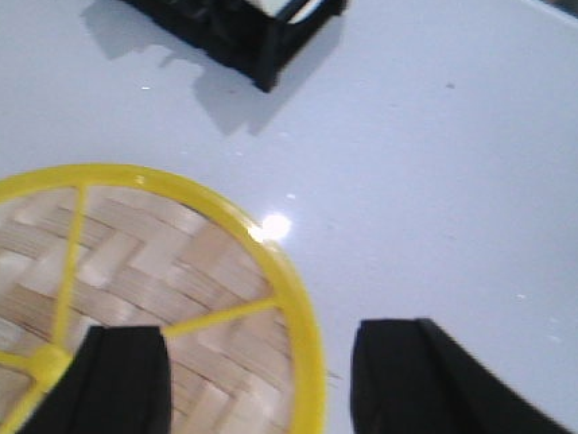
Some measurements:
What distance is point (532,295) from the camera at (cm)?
~47.0 centimeters
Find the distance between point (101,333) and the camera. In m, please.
~0.108 meters
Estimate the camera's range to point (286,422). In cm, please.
~29.4 centimeters
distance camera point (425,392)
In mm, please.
~95 millimeters
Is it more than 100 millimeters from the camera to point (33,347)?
yes
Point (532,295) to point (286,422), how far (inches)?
~9.7 inches
